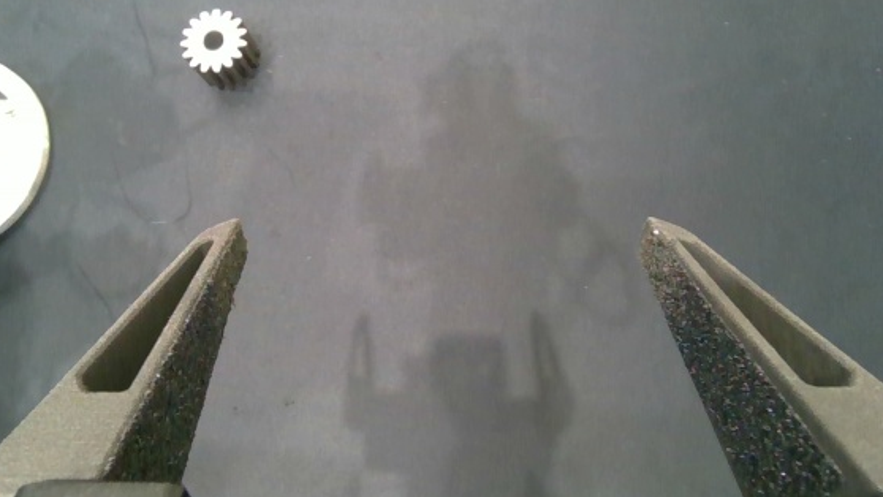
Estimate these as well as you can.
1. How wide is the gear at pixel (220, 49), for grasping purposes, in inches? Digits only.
1.6
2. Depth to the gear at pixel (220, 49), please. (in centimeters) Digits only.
31.6
